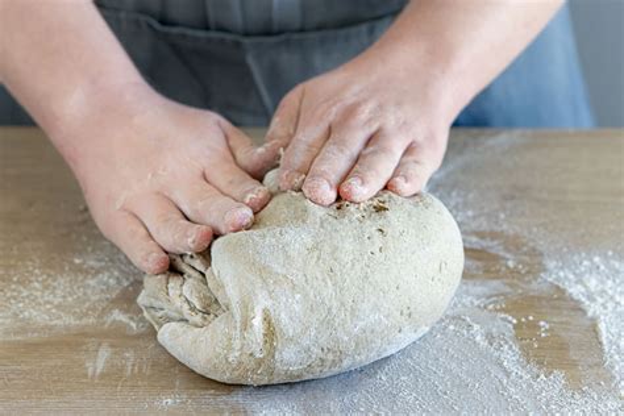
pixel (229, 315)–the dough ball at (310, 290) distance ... 62 millimeters
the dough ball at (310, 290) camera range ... 957 millimeters
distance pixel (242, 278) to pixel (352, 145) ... 168 millimeters
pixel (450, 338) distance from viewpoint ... 1035 millimeters
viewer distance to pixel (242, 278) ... 962 millimeters
